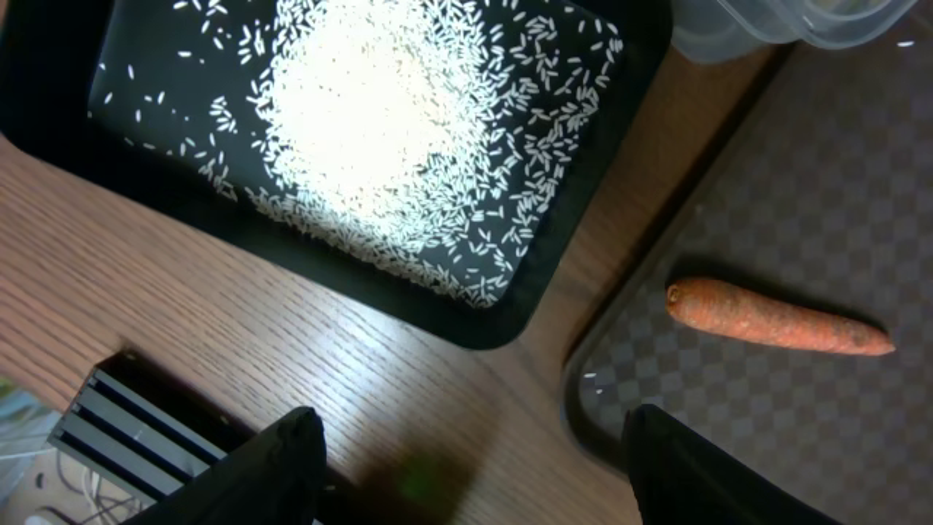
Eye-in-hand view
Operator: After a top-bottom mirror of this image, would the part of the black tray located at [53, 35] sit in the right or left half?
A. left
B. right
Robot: A.
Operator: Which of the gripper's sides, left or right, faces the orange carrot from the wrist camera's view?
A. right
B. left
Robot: A.
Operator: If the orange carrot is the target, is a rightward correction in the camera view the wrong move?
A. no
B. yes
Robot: A.
